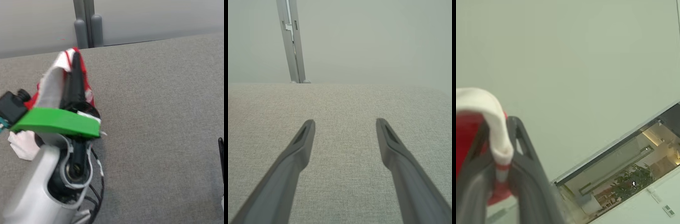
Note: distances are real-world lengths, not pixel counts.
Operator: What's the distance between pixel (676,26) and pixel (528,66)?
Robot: 21.6 inches
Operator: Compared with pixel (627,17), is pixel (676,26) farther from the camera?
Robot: yes
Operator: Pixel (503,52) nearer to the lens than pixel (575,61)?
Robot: yes
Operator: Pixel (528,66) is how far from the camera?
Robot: 29.8 inches
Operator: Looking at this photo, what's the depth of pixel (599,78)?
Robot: 37.2 inches
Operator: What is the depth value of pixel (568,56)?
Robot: 32.0 inches
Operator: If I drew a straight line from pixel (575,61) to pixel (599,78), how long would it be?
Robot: 5.8 inches
